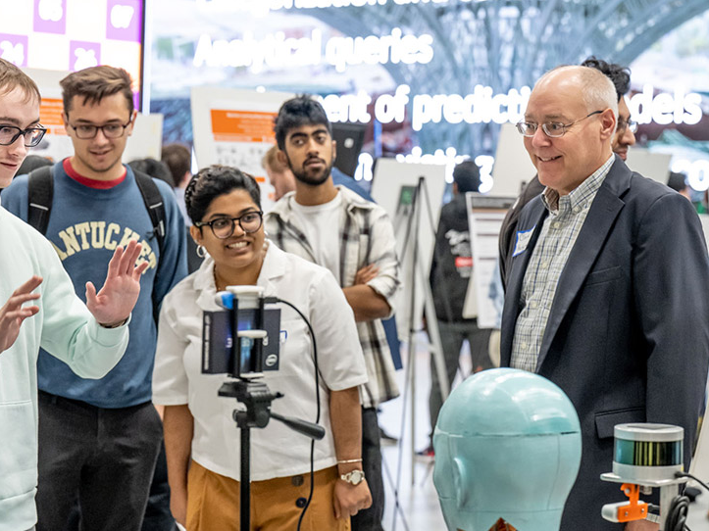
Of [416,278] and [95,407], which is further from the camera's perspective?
[416,278]

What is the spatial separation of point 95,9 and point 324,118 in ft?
18.1

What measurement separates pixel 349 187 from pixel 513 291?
1.68 meters

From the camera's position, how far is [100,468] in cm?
294

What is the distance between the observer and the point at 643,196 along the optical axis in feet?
7.73

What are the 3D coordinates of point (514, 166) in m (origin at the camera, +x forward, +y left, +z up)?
(5.54, -0.79, 0.49)

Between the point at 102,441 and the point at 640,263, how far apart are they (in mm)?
1466

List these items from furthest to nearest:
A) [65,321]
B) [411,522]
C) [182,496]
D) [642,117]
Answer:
[642,117] > [411,522] > [182,496] > [65,321]

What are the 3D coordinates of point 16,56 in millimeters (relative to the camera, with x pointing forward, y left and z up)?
(8097, 2504, 1551)

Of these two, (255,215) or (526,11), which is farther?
(526,11)

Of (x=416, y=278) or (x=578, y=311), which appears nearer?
(x=578, y=311)

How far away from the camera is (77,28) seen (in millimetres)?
8431

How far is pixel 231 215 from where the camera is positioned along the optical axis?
2.46m

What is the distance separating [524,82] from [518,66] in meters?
0.15

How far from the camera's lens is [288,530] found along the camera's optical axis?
246 centimetres

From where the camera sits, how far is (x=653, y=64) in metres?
9.37

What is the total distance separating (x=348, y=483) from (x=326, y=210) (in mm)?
1188

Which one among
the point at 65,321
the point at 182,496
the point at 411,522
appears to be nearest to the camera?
the point at 65,321

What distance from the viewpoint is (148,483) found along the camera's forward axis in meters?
3.05

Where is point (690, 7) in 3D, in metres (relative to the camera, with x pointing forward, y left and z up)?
(9.17, -2.73, 2.10)

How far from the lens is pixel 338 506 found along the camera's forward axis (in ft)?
8.38

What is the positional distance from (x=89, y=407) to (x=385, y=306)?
98cm

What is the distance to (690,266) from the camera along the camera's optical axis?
2316mm
